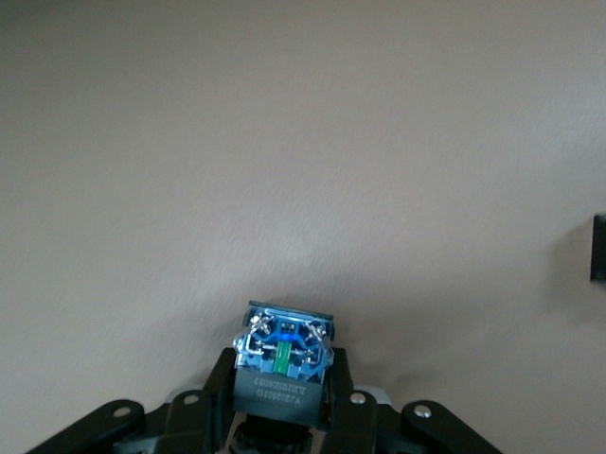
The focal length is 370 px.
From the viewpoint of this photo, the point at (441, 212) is 178 millimetres away.
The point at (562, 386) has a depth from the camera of 167 millimetres.
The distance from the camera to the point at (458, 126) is 184 millimetres.
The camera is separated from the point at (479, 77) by 188 millimetres.
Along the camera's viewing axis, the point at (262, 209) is 178 millimetres out.
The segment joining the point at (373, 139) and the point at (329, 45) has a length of 56 millimetres.
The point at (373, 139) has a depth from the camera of 183 millimetres.
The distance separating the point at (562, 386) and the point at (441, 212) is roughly 97 millimetres.
